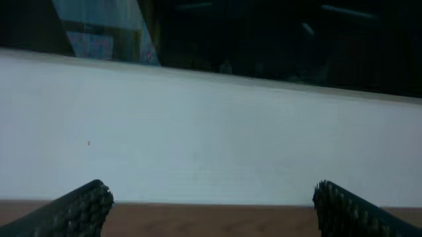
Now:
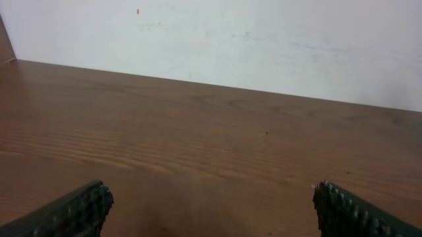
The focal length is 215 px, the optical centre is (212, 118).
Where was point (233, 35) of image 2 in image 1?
[184, 160]
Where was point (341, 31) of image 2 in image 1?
[277, 151]
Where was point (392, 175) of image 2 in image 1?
out of view
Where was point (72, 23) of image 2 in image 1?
[18, 158]
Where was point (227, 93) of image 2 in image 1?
[181, 216]
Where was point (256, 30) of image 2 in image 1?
[205, 155]
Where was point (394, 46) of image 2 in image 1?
[321, 159]
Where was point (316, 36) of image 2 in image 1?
[257, 156]
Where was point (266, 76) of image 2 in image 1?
[218, 192]
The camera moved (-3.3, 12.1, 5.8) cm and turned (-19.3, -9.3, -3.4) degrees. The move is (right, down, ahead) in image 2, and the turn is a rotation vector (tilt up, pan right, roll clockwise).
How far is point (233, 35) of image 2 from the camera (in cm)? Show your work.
Match in image 1: (184, 160)
Lens distortion: small
With the camera's turn undone = (184, 160) rotated by (19.3, 9.3, 3.4) degrees = (219, 86)
Disparity in y = 86 − 35 = 51 px
Pixels from centre = 86 − 118 = -32 px
Depth = (focal length × move down − pixels from centre × move ahead) / disparity = (215 × 12.1 − (-32) × 5.8) / 51 = (2601.5 − (-185.6)) / 51 = 2787.1 / 51 = 54.6 cm
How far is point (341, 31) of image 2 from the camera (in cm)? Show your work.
Match in image 1: (277, 151)
Lens distortion: small
With the camera's turn undone = (277, 151) rotated by (19.3, 9.3, 3.4) degrees = (318, 83)
Disparity in y = 83 − 31 = 52 px
Pixels from centre = 83 − 118 = -35 px
Depth = (focal length × move down − pixels from centre × move ahead) / disparity = (215 × 12.1 − (-35) × 5.8) / 52 = (2601.5 − (-203)) / 52 = 2804.5 / 52 = 53.9 cm
